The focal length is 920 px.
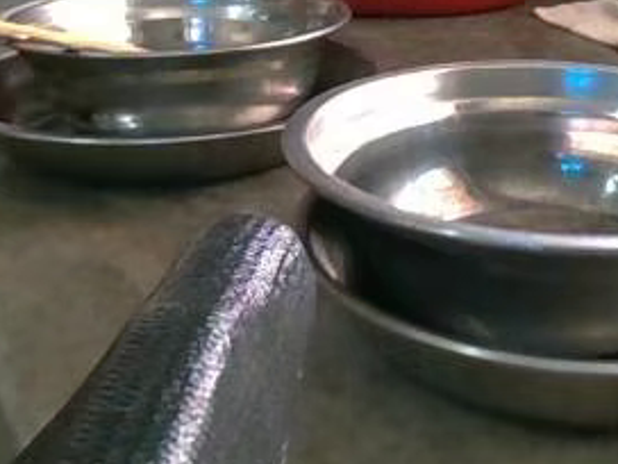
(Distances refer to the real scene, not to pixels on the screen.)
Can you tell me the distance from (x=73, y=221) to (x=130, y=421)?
0.959ft

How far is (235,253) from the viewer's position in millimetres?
90

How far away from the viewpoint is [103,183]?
37.7 cm

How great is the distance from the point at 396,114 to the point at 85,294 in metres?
0.11

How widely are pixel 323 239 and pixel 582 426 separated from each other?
0.09 meters

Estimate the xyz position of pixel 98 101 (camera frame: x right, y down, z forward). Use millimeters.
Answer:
(-82, -53, 383)

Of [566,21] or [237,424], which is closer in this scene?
[237,424]

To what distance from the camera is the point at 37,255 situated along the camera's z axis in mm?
325

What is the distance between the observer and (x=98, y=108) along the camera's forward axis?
0.38 metres

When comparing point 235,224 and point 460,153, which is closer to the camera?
point 235,224

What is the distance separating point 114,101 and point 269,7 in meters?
0.11

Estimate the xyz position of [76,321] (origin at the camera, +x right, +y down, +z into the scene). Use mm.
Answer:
(-67, 26, 285)

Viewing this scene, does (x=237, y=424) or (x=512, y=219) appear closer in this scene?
(x=237, y=424)

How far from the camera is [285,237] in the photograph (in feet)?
0.32

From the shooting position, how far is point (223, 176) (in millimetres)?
370

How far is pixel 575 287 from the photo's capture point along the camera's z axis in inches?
8.16

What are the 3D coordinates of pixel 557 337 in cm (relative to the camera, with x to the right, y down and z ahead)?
(5.9, 2.5, 21.6)

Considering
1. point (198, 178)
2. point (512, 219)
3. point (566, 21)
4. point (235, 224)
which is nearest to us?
point (235, 224)

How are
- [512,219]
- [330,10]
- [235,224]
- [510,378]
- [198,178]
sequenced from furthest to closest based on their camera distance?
1. [330,10]
2. [198,178]
3. [512,219]
4. [510,378]
5. [235,224]

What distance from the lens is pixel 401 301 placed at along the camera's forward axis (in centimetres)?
23.1

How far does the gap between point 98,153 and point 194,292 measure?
280 mm

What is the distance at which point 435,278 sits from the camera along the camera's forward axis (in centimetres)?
22.0

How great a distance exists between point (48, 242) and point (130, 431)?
0.28 m
